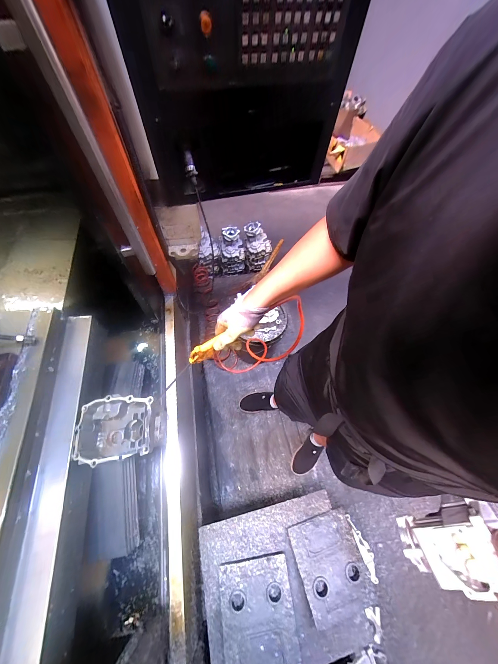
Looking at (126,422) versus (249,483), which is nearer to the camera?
(126,422)

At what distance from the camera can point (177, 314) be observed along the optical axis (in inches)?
47.08

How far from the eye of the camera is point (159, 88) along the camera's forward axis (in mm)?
527

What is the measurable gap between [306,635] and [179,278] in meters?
1.764

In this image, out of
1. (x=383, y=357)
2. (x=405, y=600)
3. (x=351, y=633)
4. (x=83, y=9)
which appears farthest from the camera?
(x=405, y=600)

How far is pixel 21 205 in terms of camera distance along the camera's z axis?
109.0 centimetres

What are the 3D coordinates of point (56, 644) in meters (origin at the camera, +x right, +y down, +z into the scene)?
(-0.456, 0.739, 0.564)

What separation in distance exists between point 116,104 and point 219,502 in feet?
4.957

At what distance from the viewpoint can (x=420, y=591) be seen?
3.684 ft

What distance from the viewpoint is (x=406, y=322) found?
237mm

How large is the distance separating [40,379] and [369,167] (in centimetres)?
94.6

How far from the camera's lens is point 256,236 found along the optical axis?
67.62 inches

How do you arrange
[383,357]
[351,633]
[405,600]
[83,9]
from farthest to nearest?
[405,600] > [351,633] > [83,9] > [383,357]

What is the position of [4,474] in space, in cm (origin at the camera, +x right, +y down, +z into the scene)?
(-60.5, 35.2, 59.0)

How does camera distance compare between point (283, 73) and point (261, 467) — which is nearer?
point (283, 73)

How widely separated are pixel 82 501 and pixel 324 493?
0.790 m

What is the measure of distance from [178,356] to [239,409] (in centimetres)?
47.2

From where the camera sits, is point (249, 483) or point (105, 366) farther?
point (249, 483)

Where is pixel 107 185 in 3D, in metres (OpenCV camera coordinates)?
(-0.313, -0.323, 0.526)

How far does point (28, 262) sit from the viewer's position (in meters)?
0.938

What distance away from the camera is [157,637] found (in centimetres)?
57.1

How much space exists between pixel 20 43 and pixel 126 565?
1.303 m

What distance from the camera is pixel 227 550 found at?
780 mm
